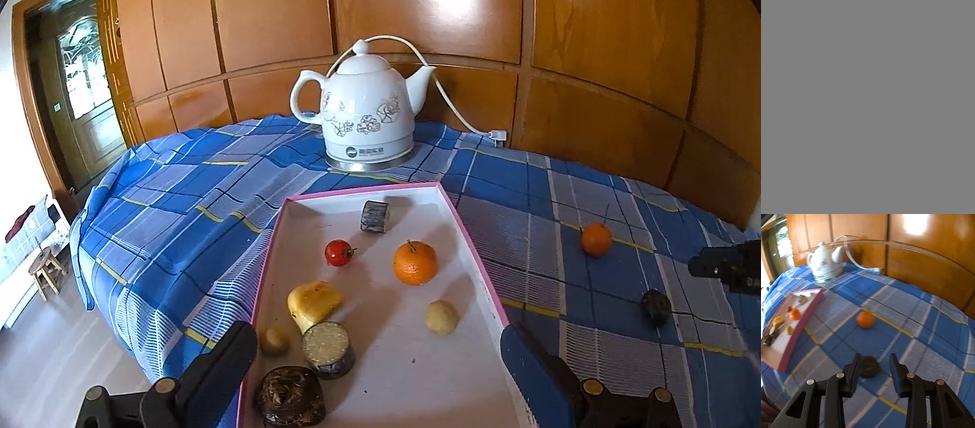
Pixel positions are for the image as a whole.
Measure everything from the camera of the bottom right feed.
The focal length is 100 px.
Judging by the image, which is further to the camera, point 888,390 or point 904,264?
point 904,264

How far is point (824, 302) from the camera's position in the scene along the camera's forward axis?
0.321 metres

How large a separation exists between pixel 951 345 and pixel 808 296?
1.713 feet

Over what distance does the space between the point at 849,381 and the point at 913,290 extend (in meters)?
0.365

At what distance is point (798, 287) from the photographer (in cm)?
42.9

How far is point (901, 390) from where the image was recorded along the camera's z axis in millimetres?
61

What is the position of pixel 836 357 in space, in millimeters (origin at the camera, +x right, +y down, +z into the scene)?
(-69, 78, 204)

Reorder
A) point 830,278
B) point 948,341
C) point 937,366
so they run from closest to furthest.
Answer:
point 937,366 < point 948,341 < point 830,278

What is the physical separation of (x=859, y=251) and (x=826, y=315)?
38.2cm

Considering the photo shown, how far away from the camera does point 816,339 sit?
0.766 feet

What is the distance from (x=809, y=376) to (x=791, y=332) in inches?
5.65

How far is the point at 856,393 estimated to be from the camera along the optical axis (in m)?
0.154

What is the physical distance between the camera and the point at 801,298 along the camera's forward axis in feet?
1.011

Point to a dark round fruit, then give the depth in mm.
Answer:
(869, 367), 168 mm

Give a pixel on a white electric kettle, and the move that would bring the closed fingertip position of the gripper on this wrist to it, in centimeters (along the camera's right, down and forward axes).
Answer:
[824, 263], offset (-20.0, -29.9, 23.4)

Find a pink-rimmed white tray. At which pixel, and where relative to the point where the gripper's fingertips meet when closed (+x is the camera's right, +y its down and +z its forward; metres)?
(800, 327), offset (-0.202, -0.032, 0.114)

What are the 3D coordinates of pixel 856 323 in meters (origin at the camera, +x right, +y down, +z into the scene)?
(-0.029, 0.005, 0.263)

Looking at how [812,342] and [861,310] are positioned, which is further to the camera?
[861,310]

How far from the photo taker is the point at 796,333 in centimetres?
22.2

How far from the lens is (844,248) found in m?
0.364
